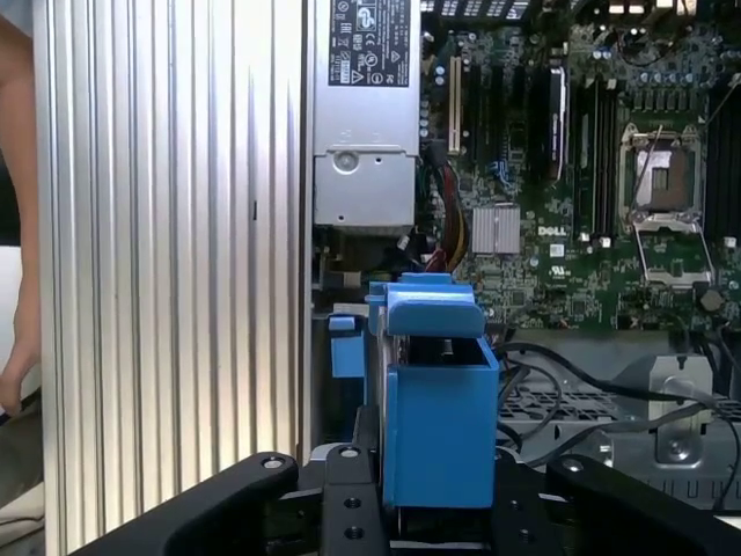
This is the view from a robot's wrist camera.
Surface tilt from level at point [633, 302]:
7°
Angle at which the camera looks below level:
89°
